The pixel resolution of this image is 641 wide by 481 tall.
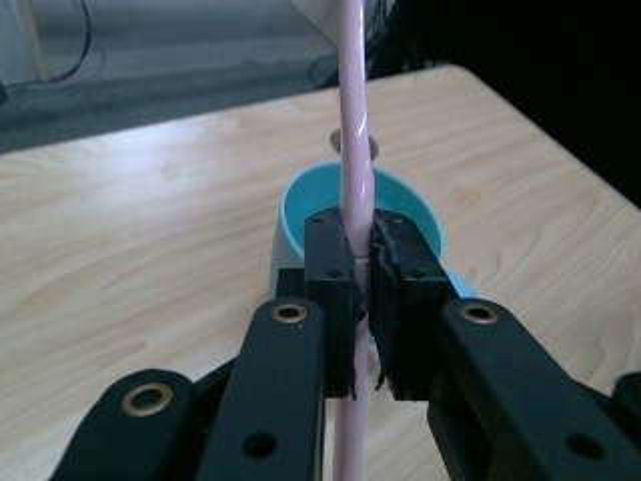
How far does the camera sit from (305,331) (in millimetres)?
69

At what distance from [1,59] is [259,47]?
89.8 centimetres

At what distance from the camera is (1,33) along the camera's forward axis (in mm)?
1405

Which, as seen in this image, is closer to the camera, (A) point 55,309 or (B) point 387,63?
(A) point 55,309

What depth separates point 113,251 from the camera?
0.29 metres

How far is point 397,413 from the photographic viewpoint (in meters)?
0.27

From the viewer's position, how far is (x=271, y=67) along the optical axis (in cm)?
170.4

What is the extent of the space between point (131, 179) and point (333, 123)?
0.684 ft

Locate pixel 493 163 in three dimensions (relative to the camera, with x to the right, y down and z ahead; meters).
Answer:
(0.188, -0.084, 0.473)

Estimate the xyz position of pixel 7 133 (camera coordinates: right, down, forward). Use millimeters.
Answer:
(-856, -293, 1163)

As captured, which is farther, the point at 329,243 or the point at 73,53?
the point at 73,53

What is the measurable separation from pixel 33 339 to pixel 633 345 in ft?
1.43

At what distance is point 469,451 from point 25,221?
1.047 feet

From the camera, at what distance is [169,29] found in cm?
167.9

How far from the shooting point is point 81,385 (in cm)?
23.6

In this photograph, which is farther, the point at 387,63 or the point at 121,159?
the point at 387,63

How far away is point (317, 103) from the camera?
1.516 ft

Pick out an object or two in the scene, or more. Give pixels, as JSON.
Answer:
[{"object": "pink handle", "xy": [353, 121]}]
